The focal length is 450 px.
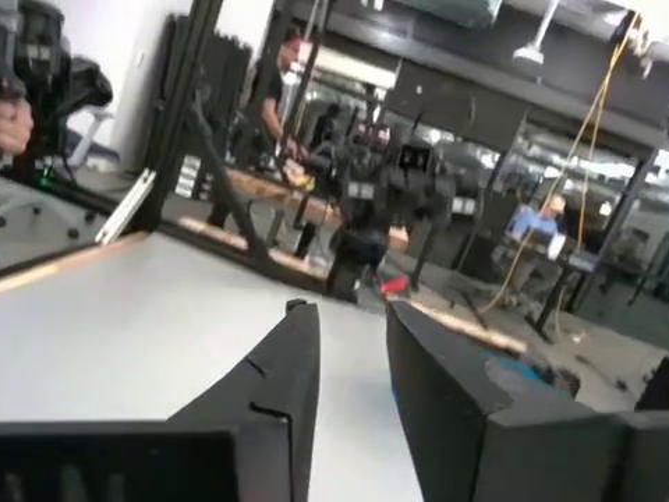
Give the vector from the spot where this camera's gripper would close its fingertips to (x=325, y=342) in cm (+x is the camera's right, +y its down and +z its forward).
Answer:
(-2.0, 10.7, 51.1)

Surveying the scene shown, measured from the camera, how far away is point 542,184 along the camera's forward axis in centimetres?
415.7

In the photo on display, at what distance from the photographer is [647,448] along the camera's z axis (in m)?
0.036

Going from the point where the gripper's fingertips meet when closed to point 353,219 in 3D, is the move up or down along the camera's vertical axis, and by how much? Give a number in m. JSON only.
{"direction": "up", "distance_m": 0.060}

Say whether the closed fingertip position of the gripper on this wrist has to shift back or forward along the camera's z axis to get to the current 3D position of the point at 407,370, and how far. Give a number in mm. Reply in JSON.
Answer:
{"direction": "back", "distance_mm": 21}

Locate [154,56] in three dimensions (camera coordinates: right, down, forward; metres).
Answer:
(-1.467, -1.580, 3.590)

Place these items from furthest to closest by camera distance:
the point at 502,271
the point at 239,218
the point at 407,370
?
the point at 502,271 → the point at 239,218 → the point at 407,370

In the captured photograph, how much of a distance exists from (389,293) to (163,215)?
0.434 m

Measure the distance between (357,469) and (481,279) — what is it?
3.804 meters

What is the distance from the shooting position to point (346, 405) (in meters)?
0.489

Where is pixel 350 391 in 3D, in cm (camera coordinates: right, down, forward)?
(1.8, 16.0, 51.9)

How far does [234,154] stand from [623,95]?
3.675 metres

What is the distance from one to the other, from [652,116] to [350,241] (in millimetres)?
4333

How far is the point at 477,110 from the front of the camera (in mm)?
4123

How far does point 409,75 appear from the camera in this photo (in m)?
4.153

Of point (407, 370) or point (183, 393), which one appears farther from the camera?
point (183, 393)

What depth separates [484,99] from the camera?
4.097m

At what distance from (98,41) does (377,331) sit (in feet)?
11.480

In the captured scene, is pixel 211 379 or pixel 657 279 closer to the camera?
pixel 211 379

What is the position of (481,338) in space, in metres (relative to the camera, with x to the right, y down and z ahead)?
(0.259, 0.154, 0.808)

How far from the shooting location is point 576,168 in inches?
161.27

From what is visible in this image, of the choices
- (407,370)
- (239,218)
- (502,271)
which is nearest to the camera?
(407,370)

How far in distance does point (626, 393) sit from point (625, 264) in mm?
1402

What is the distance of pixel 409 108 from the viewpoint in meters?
4.207

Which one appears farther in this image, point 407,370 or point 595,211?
point 595,211

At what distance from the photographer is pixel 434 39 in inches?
159.99

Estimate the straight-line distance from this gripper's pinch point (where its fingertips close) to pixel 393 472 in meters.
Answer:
0.353
